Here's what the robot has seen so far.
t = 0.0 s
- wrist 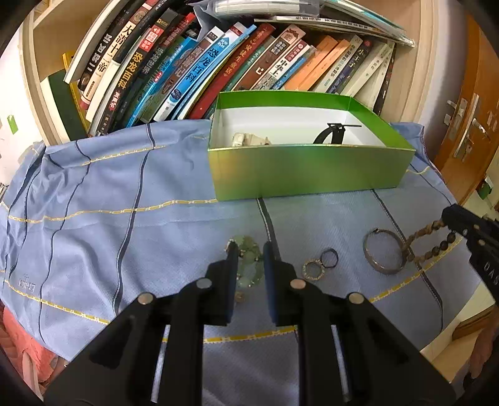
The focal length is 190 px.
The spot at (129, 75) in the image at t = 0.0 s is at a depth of 20.9 cm.
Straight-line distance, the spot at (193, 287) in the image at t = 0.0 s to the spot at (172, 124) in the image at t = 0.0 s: 32.5 cm.
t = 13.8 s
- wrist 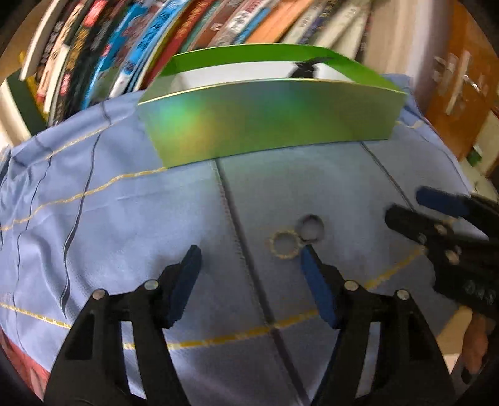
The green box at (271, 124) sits 15.7 cm from the camera.
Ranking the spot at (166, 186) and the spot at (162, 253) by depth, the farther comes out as the spot at (166, 186).
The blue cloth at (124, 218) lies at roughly 14.1 cm from the camera.
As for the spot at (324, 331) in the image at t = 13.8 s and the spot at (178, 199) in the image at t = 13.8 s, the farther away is the spot at (178, 199) in the image at t = 13.8 s.
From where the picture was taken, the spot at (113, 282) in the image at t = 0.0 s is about 14.7 cm away.
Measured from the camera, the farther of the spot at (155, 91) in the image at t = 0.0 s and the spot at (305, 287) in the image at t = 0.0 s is the spot at (155, 91) in the image at t = 0.0 s.
